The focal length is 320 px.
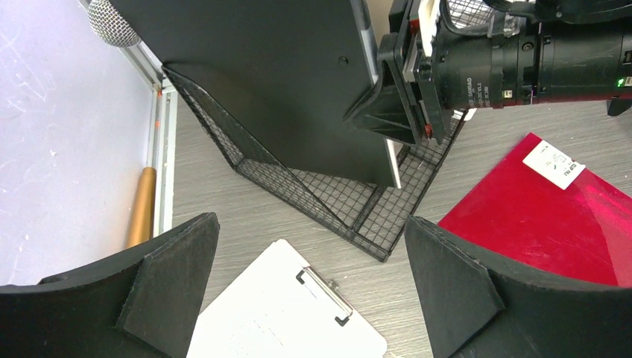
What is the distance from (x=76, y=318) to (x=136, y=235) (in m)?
0.54

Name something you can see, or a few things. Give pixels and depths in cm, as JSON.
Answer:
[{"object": "white label", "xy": [553, 164], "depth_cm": 50.4}, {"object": "gold stick", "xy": [141, 205], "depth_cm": 56.7}, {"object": "red folder", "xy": [536, 216], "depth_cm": 47.9}]

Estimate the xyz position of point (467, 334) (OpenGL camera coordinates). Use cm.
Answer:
(4.2, -4.3, -8.8)

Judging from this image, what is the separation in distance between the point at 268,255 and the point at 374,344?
194 millimetres

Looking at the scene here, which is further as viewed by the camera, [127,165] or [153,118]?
[153,118]

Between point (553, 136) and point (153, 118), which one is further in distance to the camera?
point (153, 118)

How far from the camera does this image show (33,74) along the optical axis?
41.5cm

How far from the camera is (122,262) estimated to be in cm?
8.5

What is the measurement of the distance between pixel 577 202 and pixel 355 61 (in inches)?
17.72

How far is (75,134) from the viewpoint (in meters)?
0.47

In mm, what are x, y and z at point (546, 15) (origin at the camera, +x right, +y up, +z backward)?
(123, 88, -170)

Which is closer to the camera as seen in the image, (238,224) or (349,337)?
(349,337)

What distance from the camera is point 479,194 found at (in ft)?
1.65

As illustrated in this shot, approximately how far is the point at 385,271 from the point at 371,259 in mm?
26

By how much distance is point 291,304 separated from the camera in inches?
18.07

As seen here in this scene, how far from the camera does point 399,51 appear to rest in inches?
7.84

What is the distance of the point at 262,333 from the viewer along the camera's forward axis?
44.7 cm

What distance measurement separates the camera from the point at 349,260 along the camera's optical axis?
483 millimetres
